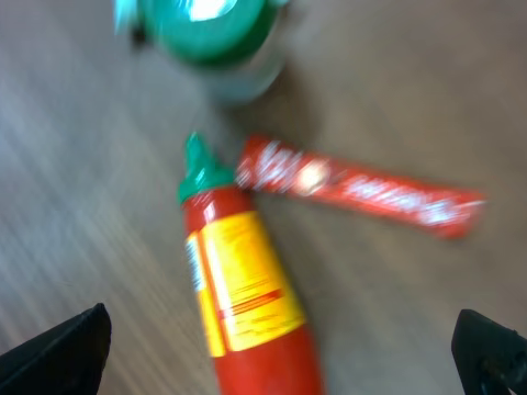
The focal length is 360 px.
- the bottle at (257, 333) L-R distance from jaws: 1.3 centimetres left
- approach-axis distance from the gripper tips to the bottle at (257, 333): 6.4 centimetres
